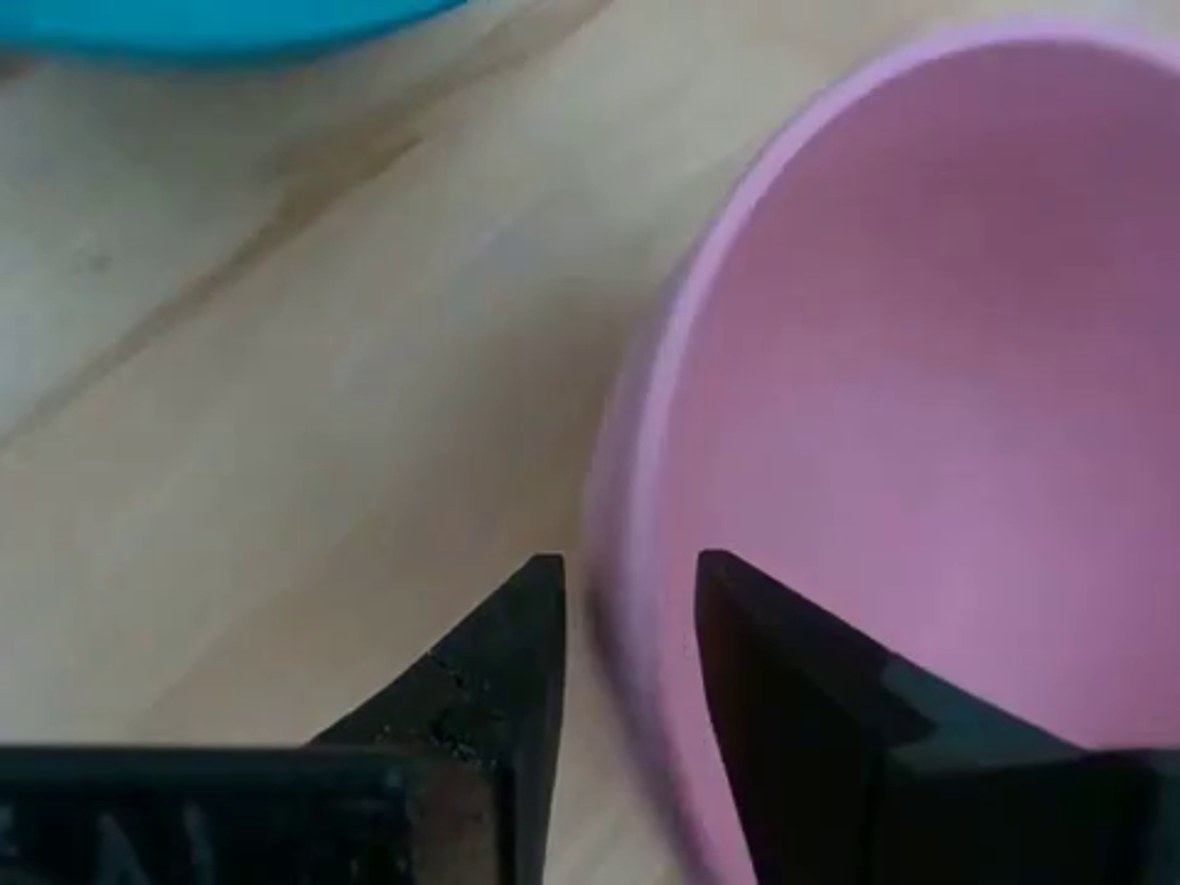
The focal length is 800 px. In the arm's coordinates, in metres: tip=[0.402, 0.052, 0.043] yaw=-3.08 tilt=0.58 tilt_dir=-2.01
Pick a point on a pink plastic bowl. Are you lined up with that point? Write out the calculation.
Pink plastic bowl: pixel (974, 404)
Where the gripper would land: (534, 574)
Gap right in the picture ≈ 0.084 m
Gap up in the picture ≈ 0.033 m
Picture right, in the arm's axes = (cos(yaw), sin(yaw)) = (cos(-3.08), sin(-3.08)) = (-0.998, -0.062)
Picture up, in the arm's axes = (-sin(yaw), cos(yaw)) = (0.062, -0.998)
Move = gap right × picture right + gap up × picture up = 0.084 × (-0.998, -0.062) + 0.033 × (0.062, -0.998) = (-0.082, -0.038) m
Goal = tip + move = (0.402, 0.052) + (-0.082, -0.038) = (0.320, 0.014) m
Distance to move = √((-0.082)² + (-0.038)²) = 0.090 m
Lined up (within 0.02 m)? 0.090 ≥ 0.02, so no
